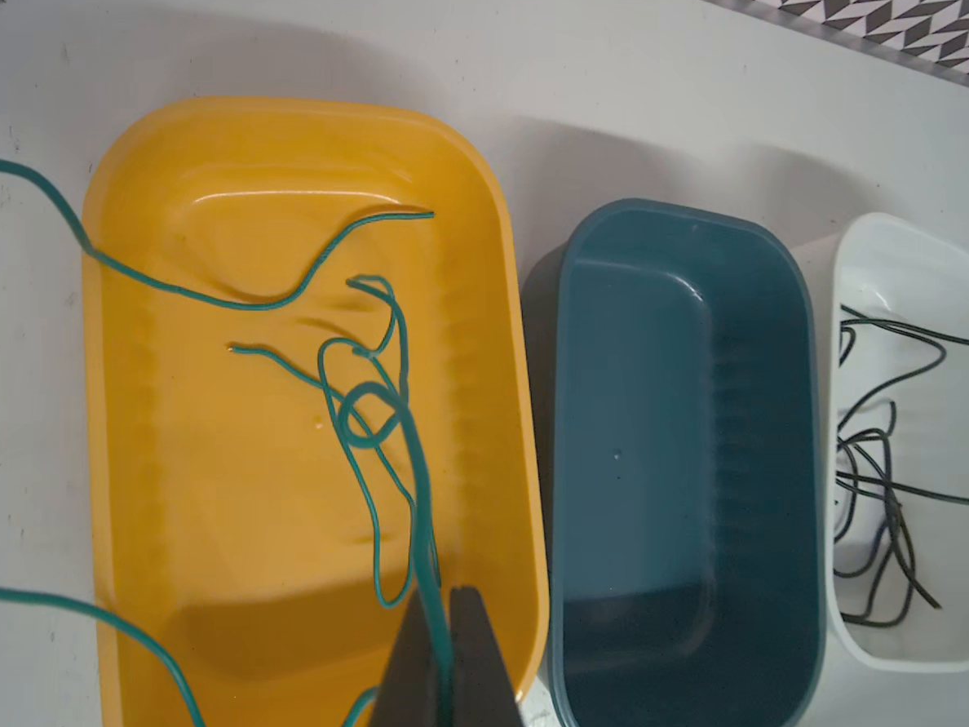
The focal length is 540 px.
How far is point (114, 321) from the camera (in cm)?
20.6
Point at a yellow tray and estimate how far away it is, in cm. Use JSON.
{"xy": [236, 534], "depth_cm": 25.1}
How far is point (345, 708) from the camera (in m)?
0.24
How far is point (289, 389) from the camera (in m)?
0.27
